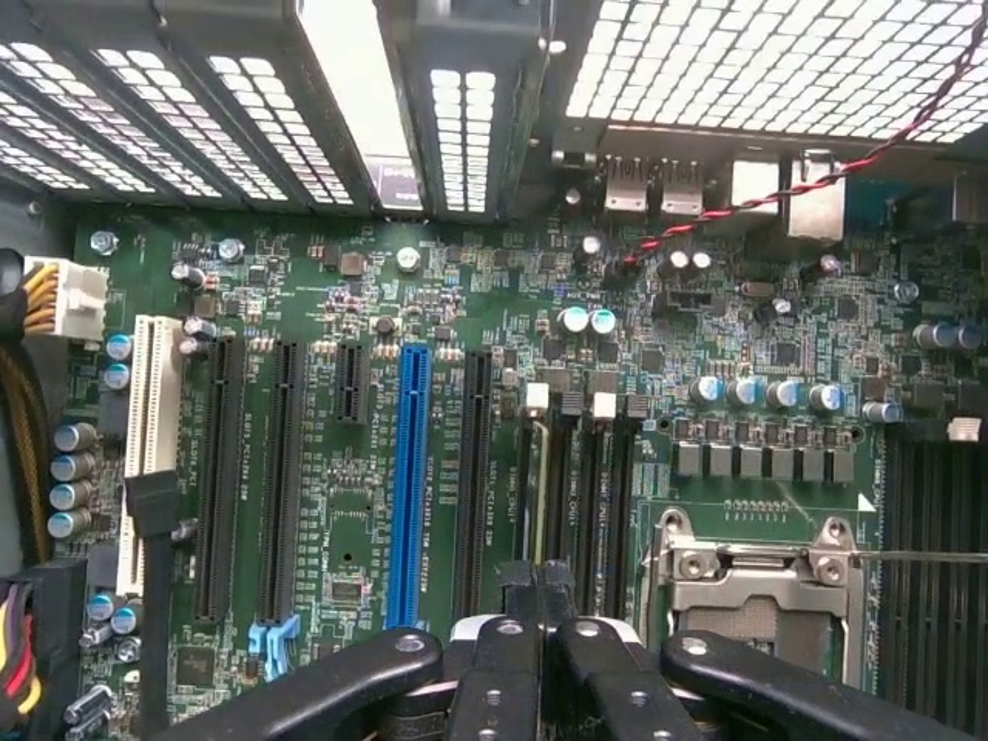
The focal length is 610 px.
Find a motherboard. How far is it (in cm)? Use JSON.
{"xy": [392, 409], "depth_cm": 20.1}
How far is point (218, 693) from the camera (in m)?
0.196
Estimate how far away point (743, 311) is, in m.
0.204
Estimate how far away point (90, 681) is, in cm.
19.5
